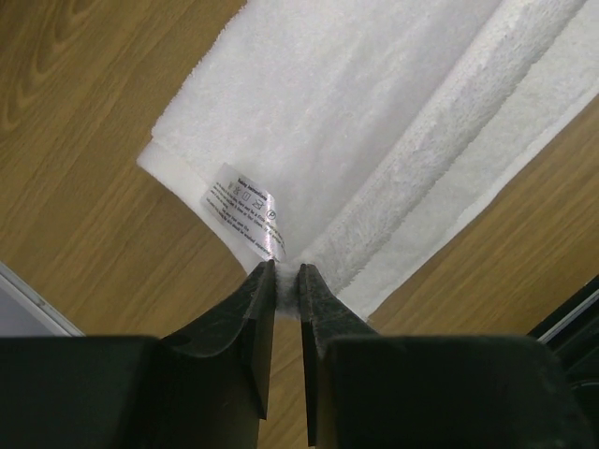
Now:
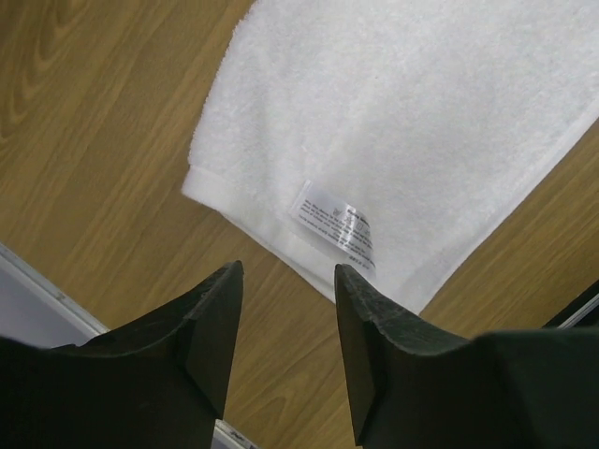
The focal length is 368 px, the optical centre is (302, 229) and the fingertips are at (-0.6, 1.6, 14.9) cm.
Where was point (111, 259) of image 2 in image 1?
[94, 268]
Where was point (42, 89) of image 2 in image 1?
[36, 100]
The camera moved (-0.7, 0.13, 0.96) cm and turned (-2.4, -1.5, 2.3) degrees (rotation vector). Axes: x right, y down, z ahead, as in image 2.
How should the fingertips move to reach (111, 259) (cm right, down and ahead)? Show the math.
Match in image 1: (94, 268)
Lens distortion: small
With the camera's turn undone = (94, 268) rotated by (2.4, 1.5, -2.3) degrees = (109, 260)
Disparity in x = 109 - 111 = -2 px, too small to triangulate
Depth ~ 28.1 cm
Right of the camera = (x - centre x) * depth / focal length = (111 - 302) * 28.1 / 368 = -14.6 cm
Down from the camera = (y - centre y) * depth / focal length = (259 - 229) * 28.1 / 368 = 2.3 cm
From the fingertips = (right, down, depth) - fingertips = (-14.6, 2.3, 28.1) - (-0.6, 1.6, 14.9) = (-14.0, 0.7, 13.2) cm
Would closing now pinch that exact spot? no
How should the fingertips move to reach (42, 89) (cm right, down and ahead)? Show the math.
Match in image 1: (36, 100)
Lens distortion: small
With the camera's turn undone = (36, 100) rotated by (2.4, 1.5, -2.3) degrees = (41, 96)
Disparity in y = 96 - 89 = 7 px, too small to triangulate
Depth ~ 25.7 cm
Right of the camera ~ -18.4 cm
Down from the camera ~ -10.0 cm
From the fingertips = (right, down, depth) - fingertips = (-18.4, -10.0, 25.7) - (-0.6, 1.6, 14.9) = (-17.8, -11.6, 10.8) cm
Would closing now pinch that exact spot? no
